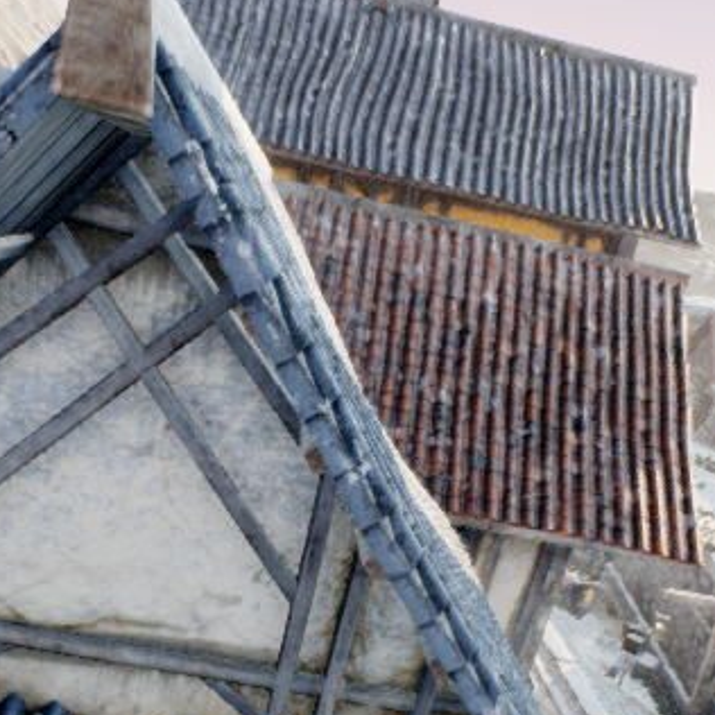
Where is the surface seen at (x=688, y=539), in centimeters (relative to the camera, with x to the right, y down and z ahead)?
(372, 209, 819)

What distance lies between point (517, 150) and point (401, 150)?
7.05 feet

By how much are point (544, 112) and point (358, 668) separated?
12524 mm

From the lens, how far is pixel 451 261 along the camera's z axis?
9.37 meters

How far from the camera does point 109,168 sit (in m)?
2.62

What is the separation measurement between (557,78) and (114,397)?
528 inches

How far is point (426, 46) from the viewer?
549 inches

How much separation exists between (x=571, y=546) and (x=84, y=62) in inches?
293

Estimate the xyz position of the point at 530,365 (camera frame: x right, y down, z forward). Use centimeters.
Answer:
(205, 14, 890)

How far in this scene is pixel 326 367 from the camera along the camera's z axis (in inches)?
81.6

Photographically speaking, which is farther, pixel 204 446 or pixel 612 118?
pixel 612 118

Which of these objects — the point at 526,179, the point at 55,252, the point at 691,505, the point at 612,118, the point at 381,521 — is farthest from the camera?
the point at 612,118

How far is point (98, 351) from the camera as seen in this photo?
2.77m

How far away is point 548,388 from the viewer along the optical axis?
8801mm

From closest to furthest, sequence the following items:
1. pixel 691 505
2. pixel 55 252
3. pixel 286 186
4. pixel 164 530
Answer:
pixel 55 252
pixel 164 530
pixel 691 505
pixel 286 186

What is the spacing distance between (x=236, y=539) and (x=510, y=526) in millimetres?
5547

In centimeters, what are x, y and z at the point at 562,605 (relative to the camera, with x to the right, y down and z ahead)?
(614, 752, 2138)

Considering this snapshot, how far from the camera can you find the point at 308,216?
9.26 meters

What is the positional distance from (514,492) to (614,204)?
7002 millimetres

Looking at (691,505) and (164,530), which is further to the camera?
(691,505)

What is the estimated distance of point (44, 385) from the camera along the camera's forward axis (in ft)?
9.10

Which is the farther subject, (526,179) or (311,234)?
(526,179)

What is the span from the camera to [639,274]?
390 inches
